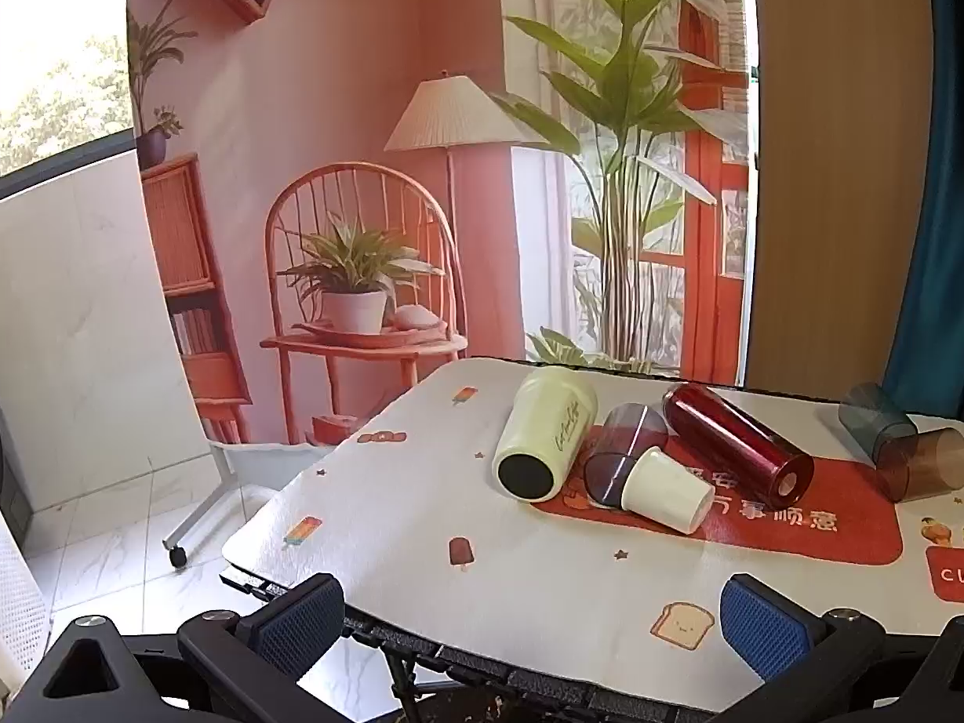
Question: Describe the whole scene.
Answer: Several cups and tumblers lie on their sides on a table with a white covering decorated with small food pictures and a red patch. Behind it hangs a printed backdrop showing a chair, a lamp and plants in a pink room. Two dark gripper assemblies with blue pads reach in from the bottom of the view.

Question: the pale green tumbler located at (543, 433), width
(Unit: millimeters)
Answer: 73 millimeters

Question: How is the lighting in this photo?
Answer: Bright, with daylight at upper left

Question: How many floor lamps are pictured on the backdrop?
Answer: There is one floor lamp pictured on the backdrop.

